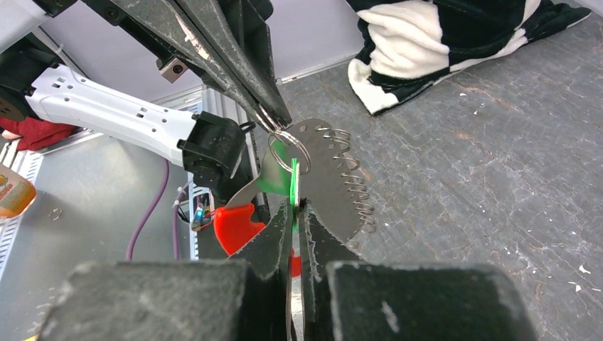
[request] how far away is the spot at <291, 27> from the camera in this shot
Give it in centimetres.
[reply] 62.2 centimetres.
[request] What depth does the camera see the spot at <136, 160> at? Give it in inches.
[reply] 23.9 inches.
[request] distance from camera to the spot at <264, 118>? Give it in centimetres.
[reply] 13.5 centimetres.
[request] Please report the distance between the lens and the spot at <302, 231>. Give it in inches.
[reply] 4.1 inches.
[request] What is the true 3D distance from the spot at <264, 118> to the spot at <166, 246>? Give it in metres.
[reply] 0.426 metres.
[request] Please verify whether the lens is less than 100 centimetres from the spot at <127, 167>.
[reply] Yes.
